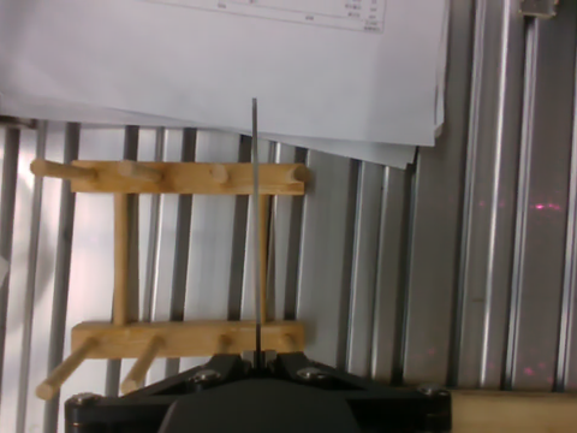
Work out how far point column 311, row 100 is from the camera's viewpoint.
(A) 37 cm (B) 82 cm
(A)
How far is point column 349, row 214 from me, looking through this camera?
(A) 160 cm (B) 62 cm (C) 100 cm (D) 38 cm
(D)
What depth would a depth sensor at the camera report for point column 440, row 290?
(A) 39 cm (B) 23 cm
(A)
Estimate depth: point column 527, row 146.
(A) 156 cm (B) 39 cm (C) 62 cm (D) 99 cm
(B)
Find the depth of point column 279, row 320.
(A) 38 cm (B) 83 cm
(A)
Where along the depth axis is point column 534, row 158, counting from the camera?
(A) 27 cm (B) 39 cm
(B)
